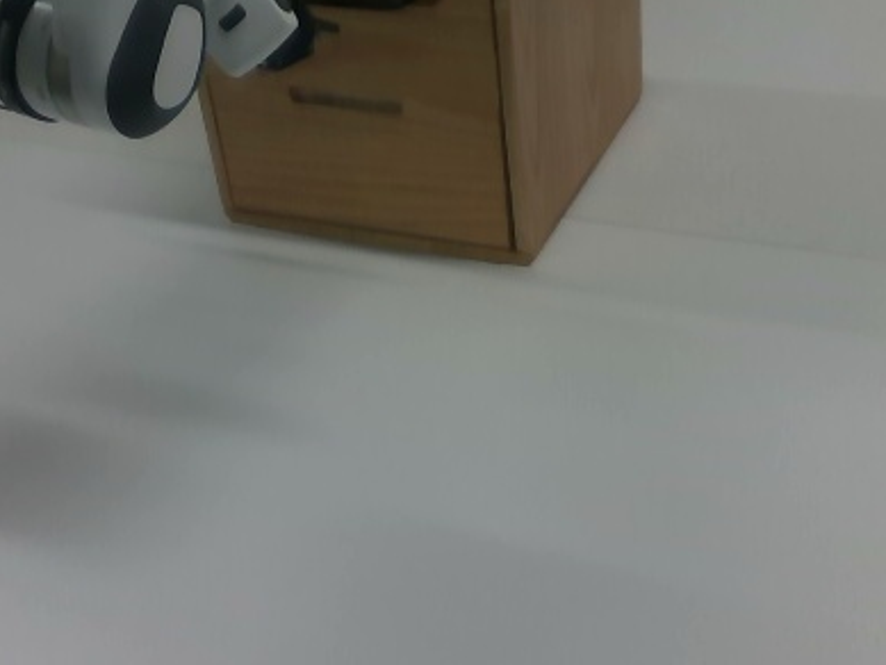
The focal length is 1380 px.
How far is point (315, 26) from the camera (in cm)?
114.7
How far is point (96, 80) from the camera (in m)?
0.90
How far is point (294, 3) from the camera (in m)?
1.10
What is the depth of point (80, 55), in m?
0.90
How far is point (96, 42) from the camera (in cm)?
89.1
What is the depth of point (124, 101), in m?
0.91
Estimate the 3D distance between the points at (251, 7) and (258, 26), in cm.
1.4
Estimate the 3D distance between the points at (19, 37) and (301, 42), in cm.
28.1
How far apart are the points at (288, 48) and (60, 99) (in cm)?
24.9
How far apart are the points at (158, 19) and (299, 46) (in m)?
0.25
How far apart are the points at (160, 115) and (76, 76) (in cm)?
6.3
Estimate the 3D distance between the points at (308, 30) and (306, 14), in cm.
2.1
